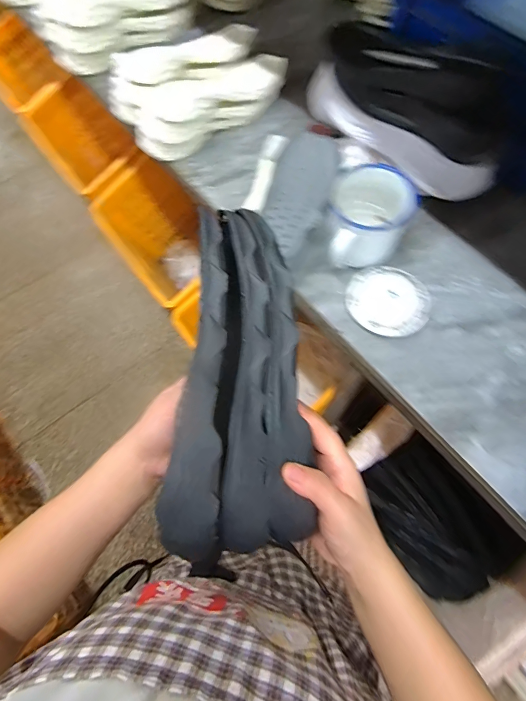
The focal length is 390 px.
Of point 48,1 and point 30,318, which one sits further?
point 30,318

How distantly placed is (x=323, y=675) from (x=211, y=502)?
0.129 m

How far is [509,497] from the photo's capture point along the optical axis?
0.448 m

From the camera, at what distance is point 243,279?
11.65 inches

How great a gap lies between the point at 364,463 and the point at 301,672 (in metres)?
0.707

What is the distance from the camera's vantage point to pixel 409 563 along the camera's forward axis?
99.2cm

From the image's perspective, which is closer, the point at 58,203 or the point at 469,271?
the point at 469,271

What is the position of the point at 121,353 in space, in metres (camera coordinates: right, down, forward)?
(-0.559, 0.011, 1.544)

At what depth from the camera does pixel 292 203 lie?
0.570 m

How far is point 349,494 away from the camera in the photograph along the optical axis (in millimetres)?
306

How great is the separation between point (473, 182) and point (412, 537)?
2.767 ft

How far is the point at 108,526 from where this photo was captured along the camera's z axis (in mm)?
357

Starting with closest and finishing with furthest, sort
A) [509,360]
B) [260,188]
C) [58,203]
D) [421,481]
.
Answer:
[509,360] < [260,188] < [421,481] < [58,203]

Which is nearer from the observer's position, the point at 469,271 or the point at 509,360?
the point at 509,360

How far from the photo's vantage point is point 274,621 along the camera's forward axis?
316 millimetres

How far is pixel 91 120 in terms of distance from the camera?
61.30 inches

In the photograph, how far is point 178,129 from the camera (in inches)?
24.44

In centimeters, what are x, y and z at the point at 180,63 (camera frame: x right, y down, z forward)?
(-13.7, -48.0, 65.6)

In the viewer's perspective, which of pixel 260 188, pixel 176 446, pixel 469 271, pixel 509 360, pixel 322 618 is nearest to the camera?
pixel 176 446

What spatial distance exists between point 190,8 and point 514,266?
0.781 metres

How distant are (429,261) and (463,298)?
0.241 feet

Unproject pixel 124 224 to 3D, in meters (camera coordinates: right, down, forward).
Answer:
(-0.470, -0.428, 1.333)

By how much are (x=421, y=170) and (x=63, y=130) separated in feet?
5.083
